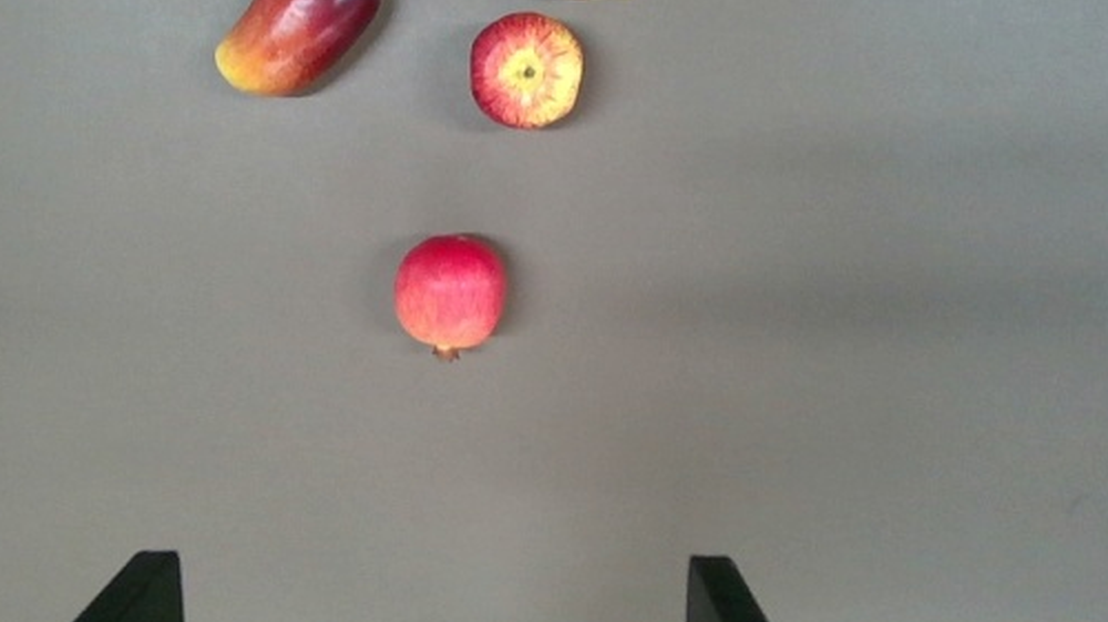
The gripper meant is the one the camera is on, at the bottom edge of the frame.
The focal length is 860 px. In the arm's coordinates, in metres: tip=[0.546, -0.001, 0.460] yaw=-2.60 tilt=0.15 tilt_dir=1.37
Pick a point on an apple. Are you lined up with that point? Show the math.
Apple: pixel (528, 56)
Where the gripper would land: (540, 232)
Gap right in the picture: about -0.004 m
Gap up in the picture: about 0.120 m
Picture right, in the arm's axes = (cos(yaw), sin(yaw)) = (cos(-2.60), sin(-2.60)) = (-0.857, -0.516)
Picture up, in the arm's axes = (-sin(yaw), cos(yaw)) = (0.516, -0.857)
Move = gap right * picture right + gap up * picture up = -0.004 * (-0.857, -0.516) + 0.120 * (0.516, -0.857) = (0.065, -0.101) m
Goal = tip + move = (0.546, -0.001) + (0.065, -0.101) = (0.611, -0.102) m
Distance to move = sqrt(0.065^2 + (-0.101)^2) = 0.120 m
Lined up (within 0.02 m)? 0.120 >= 0.02, so no
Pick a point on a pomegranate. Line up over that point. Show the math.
Pomegranate: pixel (448, 293)
Where the gripper would land: (540, 232)
Gap right in the picture: about -0.058 m
Gap up in the picture: about -0.030 m
Picture right, in the arm's axes = (cos(yaw), sin(yaw)) = (cos(-2.60), sin(-2.60)) = (-0.857, -0.516)
Picture up, in the arm's axes = (-sin(yaw), cos(yaw)) = (0.516, -0.857)
Move = gap right * picture right + gap up * picture up = -0.058 * (-0.857, -0.516) + (-0.030) * (0.516, -0.857) = (0.034, 0.056) m
Goal = tip + move = (0.546, -0.001) + (0.034, 0.056) = (0.580, 0.055) m
Distance to move = sqrt(0.034^2 + 0.056^2) = 0.066 m
Lined up already (within 0.02 m)? 0.066 >= 0.02, so no
